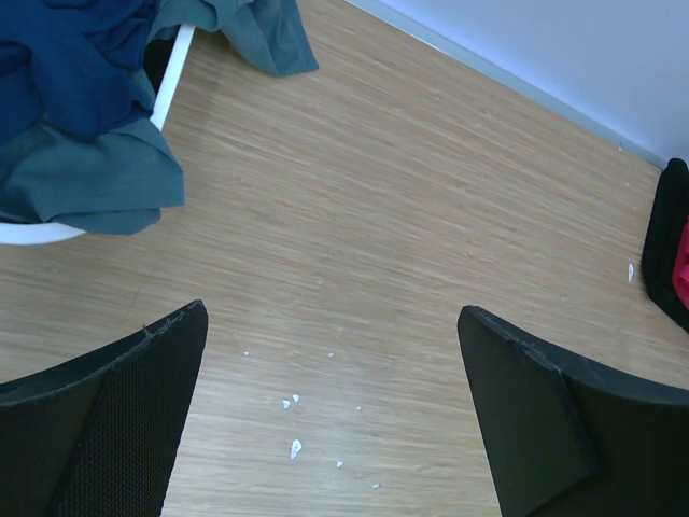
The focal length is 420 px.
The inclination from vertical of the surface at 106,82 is 69 deg.
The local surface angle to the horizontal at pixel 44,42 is 66 deg.
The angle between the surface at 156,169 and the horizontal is 28 deg.
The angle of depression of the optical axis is 65 deg.
